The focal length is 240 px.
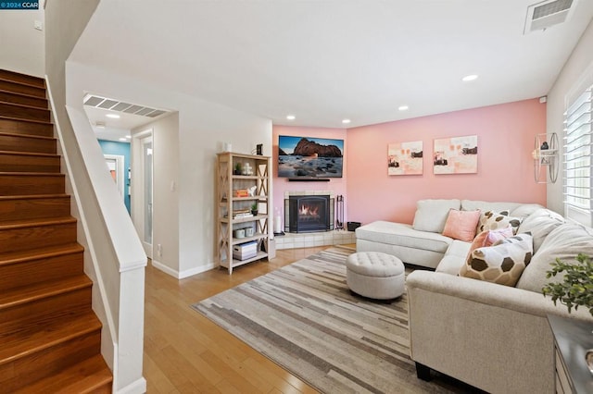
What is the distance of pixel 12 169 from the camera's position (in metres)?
2.18

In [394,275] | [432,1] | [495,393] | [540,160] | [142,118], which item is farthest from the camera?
[142,118]

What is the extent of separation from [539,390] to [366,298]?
5.04 feet

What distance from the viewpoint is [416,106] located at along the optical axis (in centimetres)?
376

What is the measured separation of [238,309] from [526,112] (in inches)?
182

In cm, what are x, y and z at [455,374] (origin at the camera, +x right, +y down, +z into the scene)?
(90, 101, 139)

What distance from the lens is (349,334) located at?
2.03 metres

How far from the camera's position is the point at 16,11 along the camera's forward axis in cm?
348

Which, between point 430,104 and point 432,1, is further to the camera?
point 430,104

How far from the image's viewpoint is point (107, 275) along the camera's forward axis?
4.90 feet

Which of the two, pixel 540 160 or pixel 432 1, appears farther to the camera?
pixel 540 160

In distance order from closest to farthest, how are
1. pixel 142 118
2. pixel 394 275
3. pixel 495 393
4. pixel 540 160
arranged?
pixel 495 393, pixel 394 275, pixel 540 160, pixel 142 118

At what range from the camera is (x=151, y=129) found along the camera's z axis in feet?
12.2

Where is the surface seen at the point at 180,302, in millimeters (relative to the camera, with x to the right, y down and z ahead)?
(-1223, 1116, 2570)

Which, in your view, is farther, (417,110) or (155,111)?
(417,110)

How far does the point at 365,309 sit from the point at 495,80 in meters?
2.95

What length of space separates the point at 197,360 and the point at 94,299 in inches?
31.9

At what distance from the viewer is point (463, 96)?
131 inches

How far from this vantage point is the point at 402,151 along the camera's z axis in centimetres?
457

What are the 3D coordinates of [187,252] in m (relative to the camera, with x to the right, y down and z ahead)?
(-1.46, 0.75, 3.29)

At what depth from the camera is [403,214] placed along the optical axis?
4633 mm

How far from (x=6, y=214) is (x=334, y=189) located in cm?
457

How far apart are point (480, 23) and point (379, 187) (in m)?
3.28
